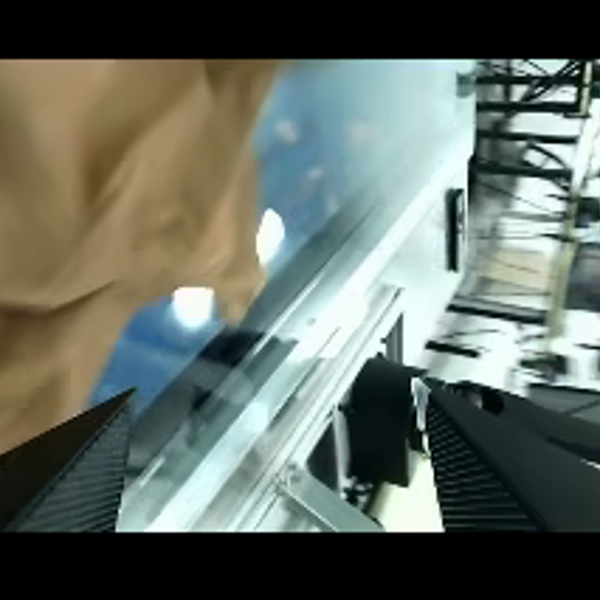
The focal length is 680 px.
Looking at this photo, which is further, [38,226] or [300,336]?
[300,336]

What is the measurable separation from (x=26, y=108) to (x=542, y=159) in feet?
9.060

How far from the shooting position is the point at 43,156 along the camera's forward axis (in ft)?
1.102

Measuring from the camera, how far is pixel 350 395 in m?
0.744

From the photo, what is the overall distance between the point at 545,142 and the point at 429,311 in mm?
1991

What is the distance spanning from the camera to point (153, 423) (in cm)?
48.7

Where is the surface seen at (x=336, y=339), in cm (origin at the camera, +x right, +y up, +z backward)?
(4.0, -4.3, -74.6)

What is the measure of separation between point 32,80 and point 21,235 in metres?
0.075

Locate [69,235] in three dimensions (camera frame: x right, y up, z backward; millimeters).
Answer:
(-124, 35, -359)

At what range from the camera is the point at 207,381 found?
0.543 metres

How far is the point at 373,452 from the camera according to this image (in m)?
0.757

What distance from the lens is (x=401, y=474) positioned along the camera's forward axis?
755 mm

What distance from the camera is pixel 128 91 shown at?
383 mm

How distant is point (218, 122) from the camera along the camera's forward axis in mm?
466

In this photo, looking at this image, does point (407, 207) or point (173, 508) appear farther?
point (407, 207)

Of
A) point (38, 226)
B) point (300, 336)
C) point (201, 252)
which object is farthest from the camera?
point (300, 336)

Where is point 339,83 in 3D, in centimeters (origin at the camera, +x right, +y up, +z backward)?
(3.7, 20.6, -64.5)

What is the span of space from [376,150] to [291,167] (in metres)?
0.202

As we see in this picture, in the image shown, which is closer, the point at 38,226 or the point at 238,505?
the point at 38,226

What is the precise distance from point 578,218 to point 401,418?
7.286 feet

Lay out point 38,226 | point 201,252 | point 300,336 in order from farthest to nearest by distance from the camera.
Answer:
1. point 300,336
2. point 201,252
3. point 38,226

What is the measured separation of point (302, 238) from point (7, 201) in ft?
1.181

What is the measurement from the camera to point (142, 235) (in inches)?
16.25
